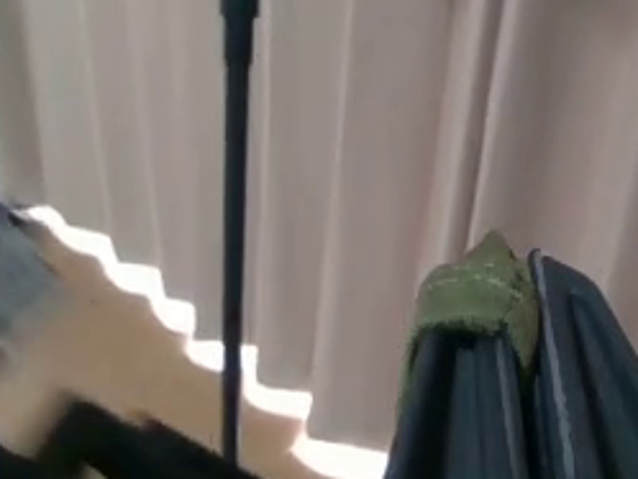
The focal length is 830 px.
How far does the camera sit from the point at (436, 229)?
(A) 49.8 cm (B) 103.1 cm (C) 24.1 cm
B
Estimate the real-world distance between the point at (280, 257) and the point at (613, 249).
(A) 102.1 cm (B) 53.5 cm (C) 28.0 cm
B
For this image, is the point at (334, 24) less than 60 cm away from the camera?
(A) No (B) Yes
A
